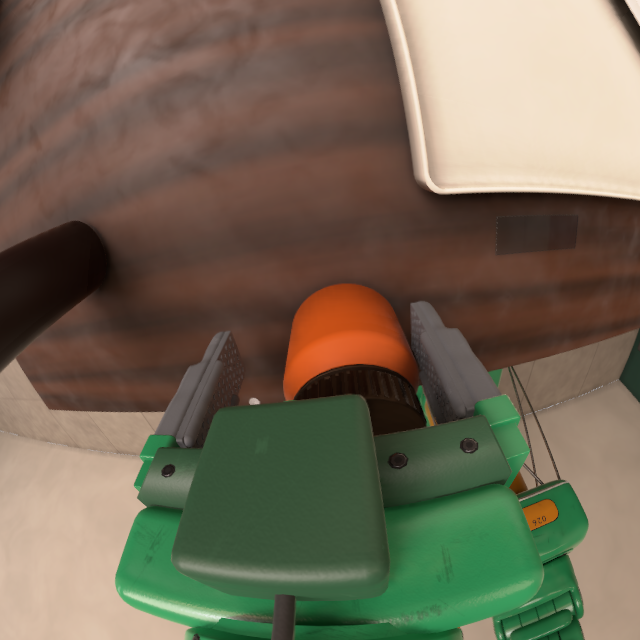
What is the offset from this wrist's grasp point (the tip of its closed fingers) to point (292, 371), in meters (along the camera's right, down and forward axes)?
(-0.014, 0.012, -0.030)

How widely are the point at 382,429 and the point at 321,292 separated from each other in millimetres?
86

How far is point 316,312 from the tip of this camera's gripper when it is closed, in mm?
18

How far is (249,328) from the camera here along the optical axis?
0.616 feet

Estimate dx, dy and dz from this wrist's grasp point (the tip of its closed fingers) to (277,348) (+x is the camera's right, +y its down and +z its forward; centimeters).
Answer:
(-3.0, 0.9, 3.7)

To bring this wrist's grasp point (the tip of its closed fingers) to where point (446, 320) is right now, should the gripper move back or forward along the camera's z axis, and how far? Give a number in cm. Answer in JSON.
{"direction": "forward", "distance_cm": 2.6}

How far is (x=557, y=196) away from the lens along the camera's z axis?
0.14 m

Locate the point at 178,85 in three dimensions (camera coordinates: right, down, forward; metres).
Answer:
(-0.077, -0.127, 0.113)

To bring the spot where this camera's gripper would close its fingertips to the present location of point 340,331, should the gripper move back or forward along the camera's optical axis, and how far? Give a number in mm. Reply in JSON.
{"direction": "back", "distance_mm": 34}

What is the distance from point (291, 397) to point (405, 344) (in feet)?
0.19

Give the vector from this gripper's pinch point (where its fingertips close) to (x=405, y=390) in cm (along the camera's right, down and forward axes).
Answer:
(3.1, 1.6, -5.1)

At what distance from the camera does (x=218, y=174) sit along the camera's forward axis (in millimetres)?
140

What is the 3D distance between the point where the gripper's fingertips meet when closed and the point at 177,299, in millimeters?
99

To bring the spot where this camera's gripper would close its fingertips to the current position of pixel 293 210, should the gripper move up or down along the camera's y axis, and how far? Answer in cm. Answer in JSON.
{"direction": "up", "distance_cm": 6.9}

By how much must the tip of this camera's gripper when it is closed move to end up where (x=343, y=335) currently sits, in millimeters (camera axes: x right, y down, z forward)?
(8, -4, -36)

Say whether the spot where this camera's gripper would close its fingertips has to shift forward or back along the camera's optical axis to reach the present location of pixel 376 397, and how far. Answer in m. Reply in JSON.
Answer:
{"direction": "back", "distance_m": 0.062}

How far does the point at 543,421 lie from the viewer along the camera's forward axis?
1.26 m

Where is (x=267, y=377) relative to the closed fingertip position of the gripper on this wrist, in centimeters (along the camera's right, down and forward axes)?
(-3.9, 3.1, 5.0)

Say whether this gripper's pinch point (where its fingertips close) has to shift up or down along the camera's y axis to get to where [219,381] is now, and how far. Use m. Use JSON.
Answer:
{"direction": "down", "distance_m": 0.018}

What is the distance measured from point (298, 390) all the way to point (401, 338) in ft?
0.17
